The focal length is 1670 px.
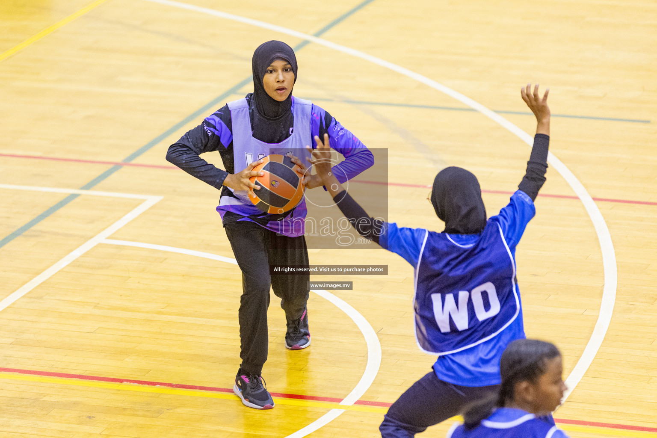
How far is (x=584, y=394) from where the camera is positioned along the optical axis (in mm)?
10977

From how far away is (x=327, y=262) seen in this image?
48.0 feet

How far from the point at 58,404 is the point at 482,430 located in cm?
562

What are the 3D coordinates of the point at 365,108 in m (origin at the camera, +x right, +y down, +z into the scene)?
(0.46, -1.35, 20.48)

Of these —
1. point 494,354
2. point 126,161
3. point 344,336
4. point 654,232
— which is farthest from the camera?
point 126,161

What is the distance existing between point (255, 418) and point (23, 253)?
16.0 ft

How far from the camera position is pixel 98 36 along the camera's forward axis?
25.4 metres

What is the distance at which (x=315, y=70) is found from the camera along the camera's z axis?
2291 cm

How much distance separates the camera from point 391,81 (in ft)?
72.7

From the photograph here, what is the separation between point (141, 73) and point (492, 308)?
15.8 metres

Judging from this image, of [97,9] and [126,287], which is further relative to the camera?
[97,9]

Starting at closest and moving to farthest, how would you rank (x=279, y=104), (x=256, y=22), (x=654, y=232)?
(x=279, y=104) → (x=654, y=232) → (x=256, y=22)

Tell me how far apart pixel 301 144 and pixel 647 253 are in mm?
4743

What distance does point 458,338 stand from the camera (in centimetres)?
762

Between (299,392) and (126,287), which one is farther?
(126,287)

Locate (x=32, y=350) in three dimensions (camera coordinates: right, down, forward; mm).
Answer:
(-2151, 956, 12148)

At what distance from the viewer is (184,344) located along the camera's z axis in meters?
12.3

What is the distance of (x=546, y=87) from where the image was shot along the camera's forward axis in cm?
2141

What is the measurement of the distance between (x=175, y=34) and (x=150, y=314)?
42.8ft

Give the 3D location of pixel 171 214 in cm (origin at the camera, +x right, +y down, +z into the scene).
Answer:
(-152, -4, 1616)

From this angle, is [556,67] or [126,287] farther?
[556,67]

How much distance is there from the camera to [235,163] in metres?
10.7

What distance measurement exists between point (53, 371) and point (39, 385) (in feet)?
1.06
